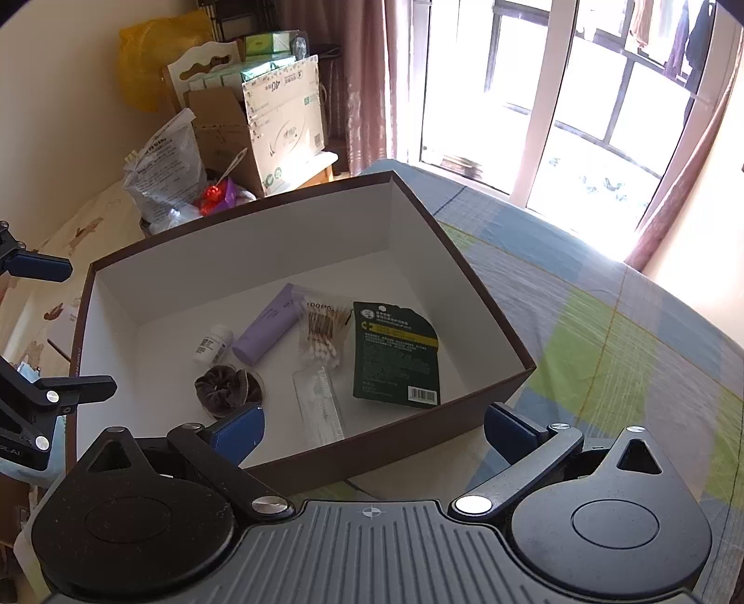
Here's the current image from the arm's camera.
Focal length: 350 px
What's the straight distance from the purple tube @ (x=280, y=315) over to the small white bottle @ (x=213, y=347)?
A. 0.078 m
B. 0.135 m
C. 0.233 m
A. 0.078 m

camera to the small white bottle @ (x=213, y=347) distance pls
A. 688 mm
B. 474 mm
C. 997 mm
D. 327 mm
D. 327 mm

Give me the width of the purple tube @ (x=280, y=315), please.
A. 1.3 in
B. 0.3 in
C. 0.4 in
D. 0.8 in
A. 1.3 in

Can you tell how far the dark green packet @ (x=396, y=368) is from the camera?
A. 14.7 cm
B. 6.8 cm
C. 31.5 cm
C. 31.5 cm

